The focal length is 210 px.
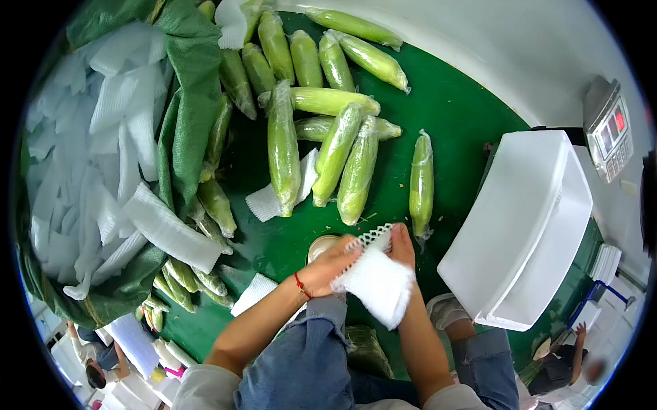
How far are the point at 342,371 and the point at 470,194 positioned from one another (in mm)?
496

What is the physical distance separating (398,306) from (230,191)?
45.0 centimetres

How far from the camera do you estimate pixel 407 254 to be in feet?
1.14

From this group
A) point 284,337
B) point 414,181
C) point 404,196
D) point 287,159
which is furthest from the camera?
point 404,196

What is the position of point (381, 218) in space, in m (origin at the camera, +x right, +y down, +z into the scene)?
(0.106, 0.031, 0.484)

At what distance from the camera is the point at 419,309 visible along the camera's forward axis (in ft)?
1.04

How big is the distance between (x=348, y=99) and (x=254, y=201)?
0.30 m

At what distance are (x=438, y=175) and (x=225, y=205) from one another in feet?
1.59

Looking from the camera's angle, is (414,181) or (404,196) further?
(404,196)

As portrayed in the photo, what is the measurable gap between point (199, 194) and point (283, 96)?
10.27 inches

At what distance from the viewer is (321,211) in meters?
0.48

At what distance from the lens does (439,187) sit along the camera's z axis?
0.46 meters

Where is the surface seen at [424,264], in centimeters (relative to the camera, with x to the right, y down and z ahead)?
(23.6, 15.8, 51.2)

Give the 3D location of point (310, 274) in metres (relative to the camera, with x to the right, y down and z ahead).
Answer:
(-0.041, 0.114, 0.329)

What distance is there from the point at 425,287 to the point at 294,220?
404mm

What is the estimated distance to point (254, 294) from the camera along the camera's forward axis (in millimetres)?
503

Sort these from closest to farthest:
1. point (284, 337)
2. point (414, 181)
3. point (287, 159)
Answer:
point (284, 337) < point (287, 159) < point (414, 181)

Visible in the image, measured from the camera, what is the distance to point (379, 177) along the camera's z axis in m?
0.47

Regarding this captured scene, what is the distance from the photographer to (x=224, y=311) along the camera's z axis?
60.0 cm

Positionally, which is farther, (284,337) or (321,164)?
(321,164)

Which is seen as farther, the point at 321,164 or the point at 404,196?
the point at 404,196

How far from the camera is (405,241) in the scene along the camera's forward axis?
1.162ft

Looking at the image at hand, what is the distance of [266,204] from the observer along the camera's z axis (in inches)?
18.14
